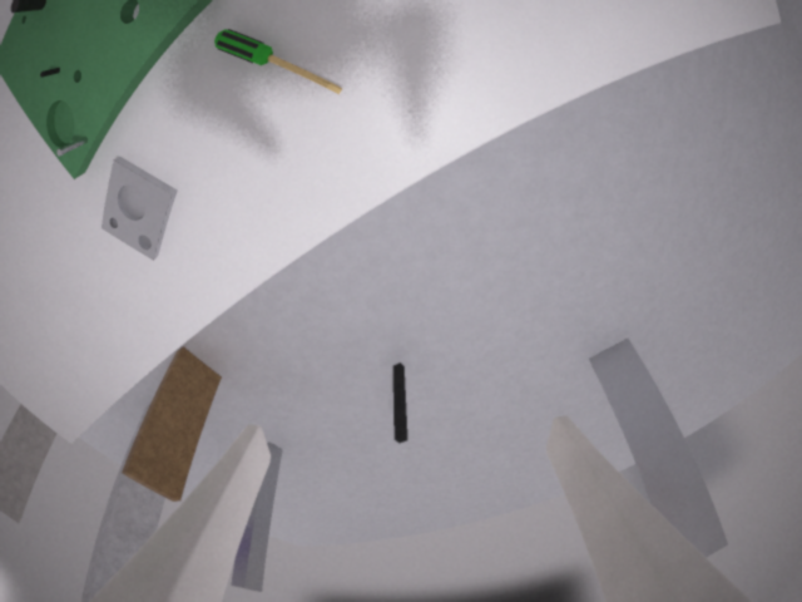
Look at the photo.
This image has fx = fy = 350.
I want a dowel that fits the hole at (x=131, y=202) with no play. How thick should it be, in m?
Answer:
0.037
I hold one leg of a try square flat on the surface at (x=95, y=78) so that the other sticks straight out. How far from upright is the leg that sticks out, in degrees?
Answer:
0
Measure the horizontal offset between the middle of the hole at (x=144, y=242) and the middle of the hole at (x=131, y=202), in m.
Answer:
0.043
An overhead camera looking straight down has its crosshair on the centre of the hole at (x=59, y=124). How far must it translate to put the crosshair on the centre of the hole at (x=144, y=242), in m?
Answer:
0.155
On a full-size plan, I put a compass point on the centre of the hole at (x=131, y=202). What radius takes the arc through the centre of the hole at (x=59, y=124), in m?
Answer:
0.117
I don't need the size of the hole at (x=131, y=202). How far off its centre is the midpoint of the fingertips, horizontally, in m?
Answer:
0.245
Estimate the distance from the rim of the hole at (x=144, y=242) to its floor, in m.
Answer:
0.006
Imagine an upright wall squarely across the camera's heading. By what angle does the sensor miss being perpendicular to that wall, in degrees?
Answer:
38
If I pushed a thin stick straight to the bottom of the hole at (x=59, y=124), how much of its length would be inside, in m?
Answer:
0.011
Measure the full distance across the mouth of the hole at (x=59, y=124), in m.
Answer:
0.047
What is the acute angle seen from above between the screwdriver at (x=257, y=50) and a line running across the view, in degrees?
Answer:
32
